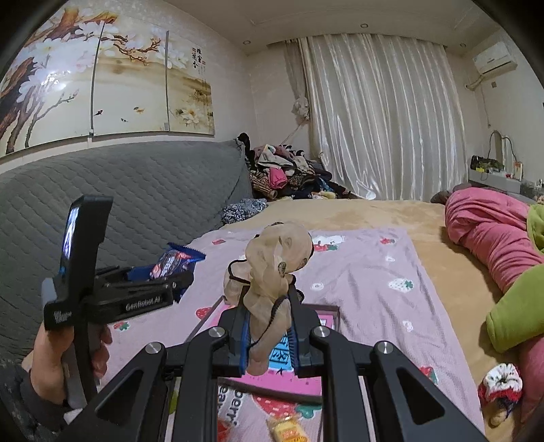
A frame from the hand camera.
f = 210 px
1. Which is the closer of the two, the spot at (409, 272) or the spot at (341, 121)?
[a] the spot at (409, 272)
[b] the spot at (341, 121)
a
2. Let me know the depth of the spot at (413, 184).
[a] 142 cm
[b] 210 cm
b
3. How far away does the spot at (286, 172) sit from the point where this was shot?
[a] 120 cm
[b] 189 cm
b
